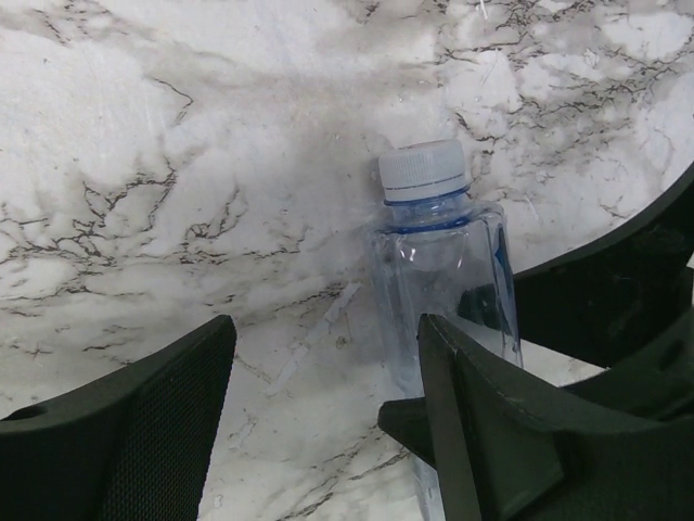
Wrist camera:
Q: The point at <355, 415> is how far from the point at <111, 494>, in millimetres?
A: Estimated: 161 millimetres.
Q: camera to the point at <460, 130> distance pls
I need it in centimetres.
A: It's 22.0 centimetres away.
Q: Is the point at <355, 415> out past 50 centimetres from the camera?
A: no
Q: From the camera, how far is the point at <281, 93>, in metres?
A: That's 0.183 metres.
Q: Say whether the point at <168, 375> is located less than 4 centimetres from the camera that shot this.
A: no
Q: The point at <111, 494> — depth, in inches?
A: Estimated at 2.7 inches.
